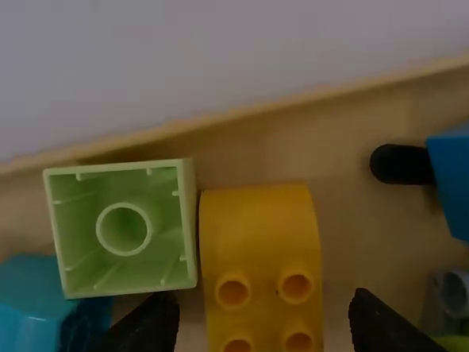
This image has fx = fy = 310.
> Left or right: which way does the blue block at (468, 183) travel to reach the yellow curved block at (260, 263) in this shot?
left
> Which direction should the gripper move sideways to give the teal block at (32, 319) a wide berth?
right
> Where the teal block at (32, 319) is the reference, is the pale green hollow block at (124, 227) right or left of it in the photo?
right
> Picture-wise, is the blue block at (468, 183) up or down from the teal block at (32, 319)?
up
